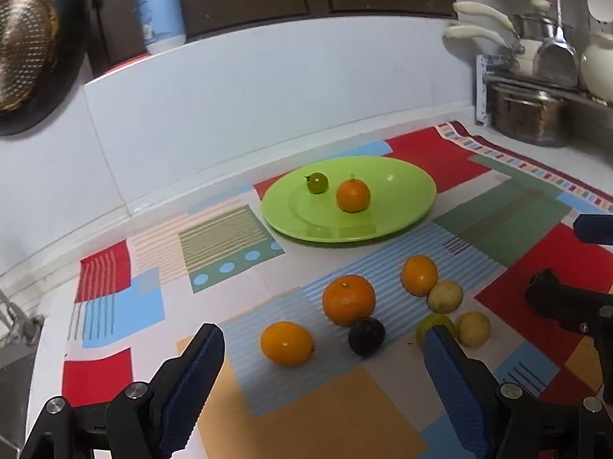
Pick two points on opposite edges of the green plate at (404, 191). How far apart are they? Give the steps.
Actual size ≈ 21.3 cm
Edge pixels: (261, 208), (436, 190)
Size in pixels = √((436 - 261)² + (208 - 190)²) = 176 px
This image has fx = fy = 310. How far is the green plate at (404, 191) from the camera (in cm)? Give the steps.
Depth = focal length · actual size / size in pixels = 310 · 21.3 / 176 = 37.5 cm
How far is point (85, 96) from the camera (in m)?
0.276
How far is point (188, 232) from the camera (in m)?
0.387
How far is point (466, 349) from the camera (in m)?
0.200
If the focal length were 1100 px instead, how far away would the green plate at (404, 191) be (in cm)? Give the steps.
Depth = focal length · actual size / size in pixels = 1100 · 21.3 / 176 = 133.1 cm
